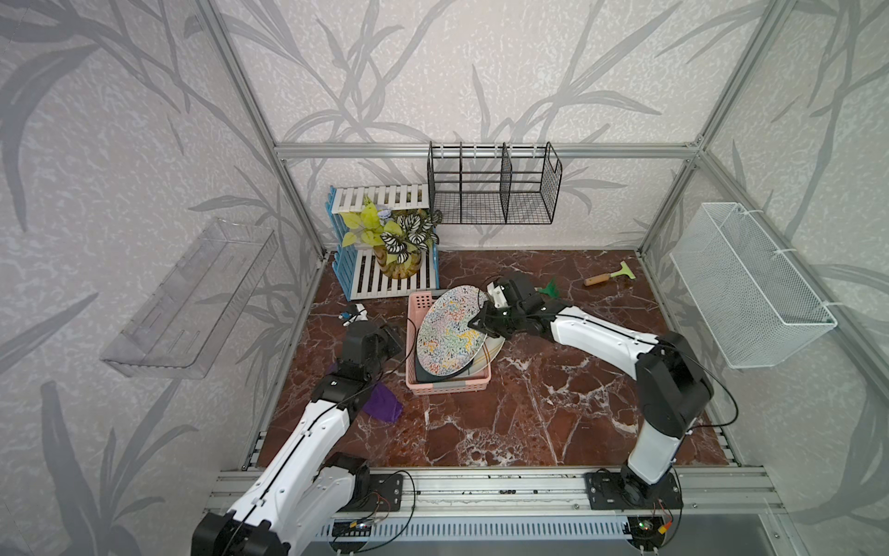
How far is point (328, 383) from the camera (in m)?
0.579
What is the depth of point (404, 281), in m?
1.118
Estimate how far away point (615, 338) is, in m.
0.543
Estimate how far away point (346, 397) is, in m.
0.555
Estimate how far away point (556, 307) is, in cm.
66.3
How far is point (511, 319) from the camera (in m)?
0.749
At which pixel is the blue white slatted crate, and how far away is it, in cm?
(357, 275), 113.8 cm
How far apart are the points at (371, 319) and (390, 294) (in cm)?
10.1
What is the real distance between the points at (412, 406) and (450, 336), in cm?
20.2
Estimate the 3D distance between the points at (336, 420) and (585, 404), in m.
0.626
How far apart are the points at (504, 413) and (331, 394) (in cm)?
46.5
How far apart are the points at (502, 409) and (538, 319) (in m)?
0.340
